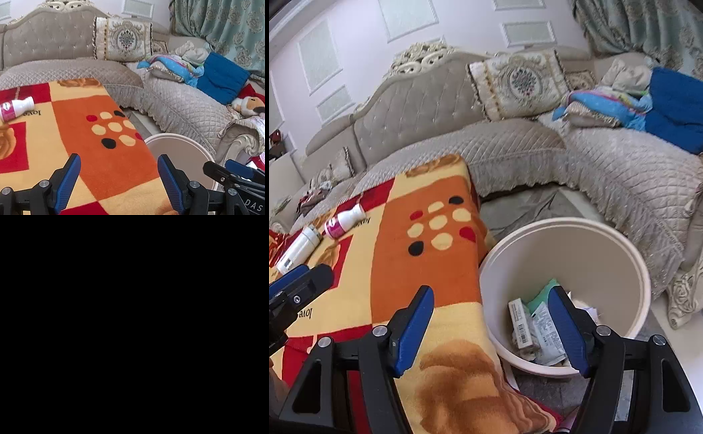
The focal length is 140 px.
How far away does the grey quilted corner sofa near [75, 72] sit from the point where this was shot? Use mm. About 1019 mm.
From this vantage point, how far off is the patterned cushion near [123, 39]? Use mm. About 1410 mm.
does the pink label near [8, 111] sit closer to the lens than the blue pillow near [221, 81] does
(yes/no) Yes.
